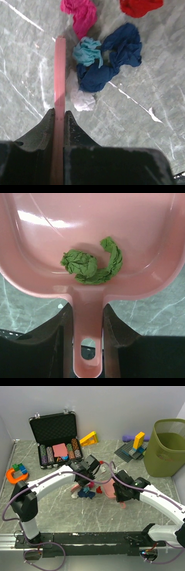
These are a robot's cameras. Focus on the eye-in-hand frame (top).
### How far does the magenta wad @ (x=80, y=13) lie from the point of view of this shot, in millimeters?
204 mm.

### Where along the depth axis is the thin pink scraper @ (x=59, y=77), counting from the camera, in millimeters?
Somewhere near 139 mm.

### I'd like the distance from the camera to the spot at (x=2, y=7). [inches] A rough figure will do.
I'd estimate 9 in.

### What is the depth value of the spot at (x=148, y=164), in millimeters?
The camera is 35 mm from the spot at (x=148, y=164).

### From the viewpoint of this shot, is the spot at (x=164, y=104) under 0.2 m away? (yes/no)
No.

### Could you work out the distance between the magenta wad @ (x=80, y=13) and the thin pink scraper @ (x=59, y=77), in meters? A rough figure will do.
That's roughly 0.11 m.

